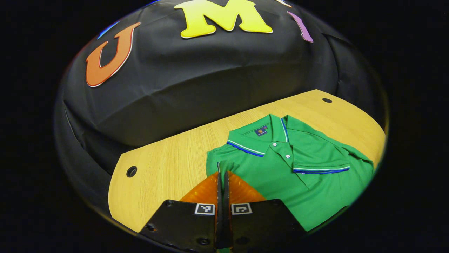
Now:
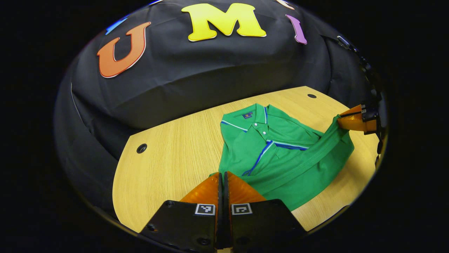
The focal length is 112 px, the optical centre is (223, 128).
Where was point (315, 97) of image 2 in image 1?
[330, 101]
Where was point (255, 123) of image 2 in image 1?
[274, 143]
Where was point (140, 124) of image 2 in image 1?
[130, 142]
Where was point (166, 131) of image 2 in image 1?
[158, 152]
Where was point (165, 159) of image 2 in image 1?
[157, 191]
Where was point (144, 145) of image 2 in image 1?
[134, 168]
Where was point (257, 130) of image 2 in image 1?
[278, 153]
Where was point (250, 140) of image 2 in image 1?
[271, 169]
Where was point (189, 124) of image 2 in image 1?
[186, 143]
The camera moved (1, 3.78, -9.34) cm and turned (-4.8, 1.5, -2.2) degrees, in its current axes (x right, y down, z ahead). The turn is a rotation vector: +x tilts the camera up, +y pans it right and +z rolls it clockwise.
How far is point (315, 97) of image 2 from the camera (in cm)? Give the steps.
Same point in image 1: (330, 101)
Lens distortion: too large to triangulate
Estimated depth ≈ 42.3 cm
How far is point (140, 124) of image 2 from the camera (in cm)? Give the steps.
Same point in image 1: (130, 142)
Lens distortion: too large to triangulate
Estimated depth ≈ 41.9 cm
